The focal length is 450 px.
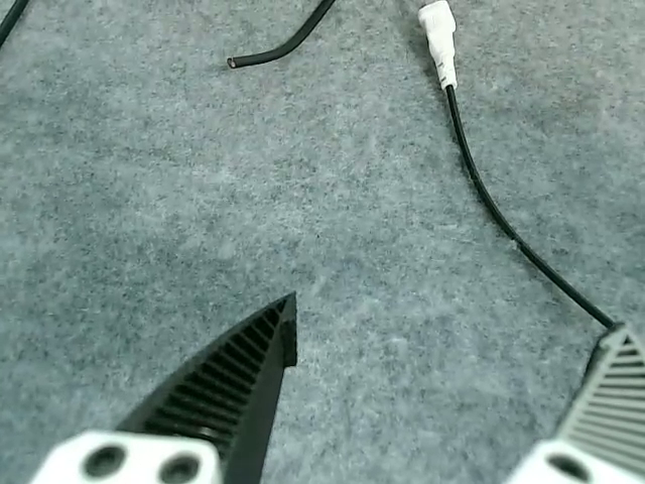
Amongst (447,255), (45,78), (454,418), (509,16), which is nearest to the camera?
(454,418)

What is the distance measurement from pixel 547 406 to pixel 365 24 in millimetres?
196

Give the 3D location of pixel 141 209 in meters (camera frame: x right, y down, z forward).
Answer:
(-0.078, -0.015, 0.198)

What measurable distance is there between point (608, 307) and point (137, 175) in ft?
0.685

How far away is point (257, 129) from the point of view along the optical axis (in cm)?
21.2

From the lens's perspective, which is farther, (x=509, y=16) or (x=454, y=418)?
(x=509, y=16)

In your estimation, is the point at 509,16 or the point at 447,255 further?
the point at 509,16

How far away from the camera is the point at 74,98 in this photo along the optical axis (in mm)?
215

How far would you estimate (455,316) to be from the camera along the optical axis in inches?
7.30

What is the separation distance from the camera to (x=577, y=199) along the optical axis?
0.206 metres

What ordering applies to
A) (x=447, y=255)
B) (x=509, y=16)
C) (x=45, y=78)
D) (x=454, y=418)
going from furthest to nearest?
(x=509, y=16) → (x=45, y=78) → (x=447, y=255) → (x=454, y=418)

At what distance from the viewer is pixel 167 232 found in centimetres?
19.5

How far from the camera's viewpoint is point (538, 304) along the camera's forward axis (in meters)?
0.188

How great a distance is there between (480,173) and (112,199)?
164 mm

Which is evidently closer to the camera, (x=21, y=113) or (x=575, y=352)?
(x=575, y=352)

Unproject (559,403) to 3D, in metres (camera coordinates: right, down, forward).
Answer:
(0.092, 0.062, 0.176)

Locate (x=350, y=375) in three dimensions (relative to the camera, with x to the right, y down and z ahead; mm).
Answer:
(11, 52, 177)

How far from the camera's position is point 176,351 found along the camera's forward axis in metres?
0.178

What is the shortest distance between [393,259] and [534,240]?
63mm

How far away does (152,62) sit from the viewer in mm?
223

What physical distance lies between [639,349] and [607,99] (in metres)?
0.175

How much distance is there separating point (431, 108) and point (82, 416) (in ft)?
0.650

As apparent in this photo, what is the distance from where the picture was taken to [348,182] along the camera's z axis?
20.5 cm
